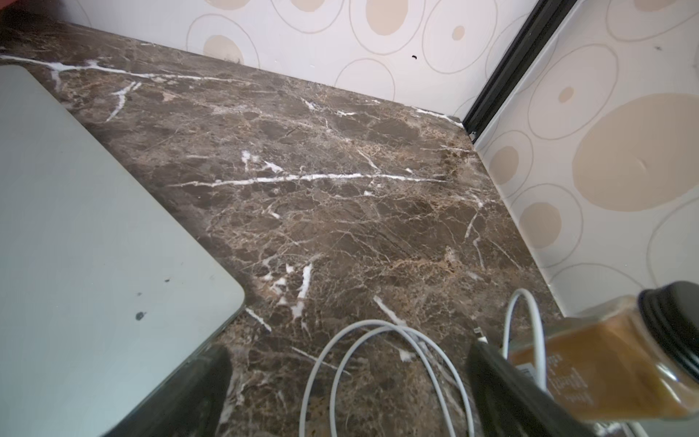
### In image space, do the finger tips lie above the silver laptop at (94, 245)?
no

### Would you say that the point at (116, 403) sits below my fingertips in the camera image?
yes

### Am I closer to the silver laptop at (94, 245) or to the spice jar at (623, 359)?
the spice jar

